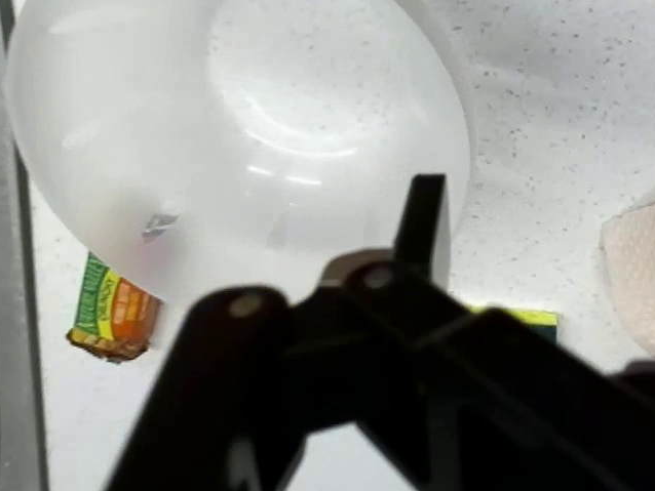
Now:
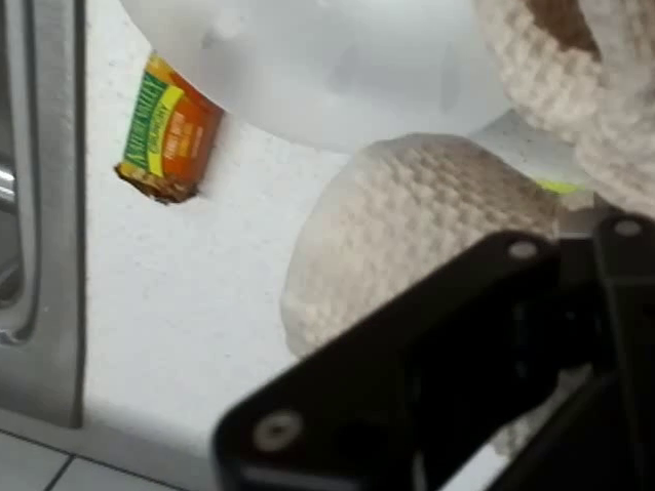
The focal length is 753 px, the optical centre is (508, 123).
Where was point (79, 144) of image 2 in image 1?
[31, 312]
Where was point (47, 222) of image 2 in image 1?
[5, 385]
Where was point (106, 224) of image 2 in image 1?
[61, 381]
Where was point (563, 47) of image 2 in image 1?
hidden
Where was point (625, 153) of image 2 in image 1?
moved
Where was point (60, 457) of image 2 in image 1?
out of view
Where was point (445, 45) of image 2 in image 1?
[369, 203]
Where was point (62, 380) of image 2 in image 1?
out of view
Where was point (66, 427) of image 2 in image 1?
out of view
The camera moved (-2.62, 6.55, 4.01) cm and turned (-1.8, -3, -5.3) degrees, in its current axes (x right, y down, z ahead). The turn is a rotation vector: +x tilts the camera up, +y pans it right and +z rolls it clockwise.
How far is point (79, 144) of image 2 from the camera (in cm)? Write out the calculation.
Same point in image 1: (31, 312)
Lens distortion: small
Without the rotation = (31, 312) rotated by (1.8, 3, 5.3) degrees = (74, 240)
Disparity in y = 240 - 144 = 96 px
Pixels from centre = 240 - 123 = 117 px
Depth = (focal length * move down - pixels from centre * move ahead) / disparity = (753 * 6.55 - 117 * 4.01) / 96 = (4932.15 - 469.17) / 96 = 4462.98 / 96 = 46.5 cm
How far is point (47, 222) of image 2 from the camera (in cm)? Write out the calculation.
Same point in image 1: (5, 385)
Lens distortion: small
Without the rotation = (5, 385) rotated by (1.8, 3, 5.3) degrees = (45, 307)
Disparity in y = 307 - 222 = 85 px
Pixels from centre = 307 - 123 = 184 px
Depth = (focal length * move down - pixels from centre * move ahead) / disparity = (753 * 6.55 - 184 * 4.01) / 85 = (4932.15 - 737.84) / 85 = 4194.31 / 85 = 49.3 cm
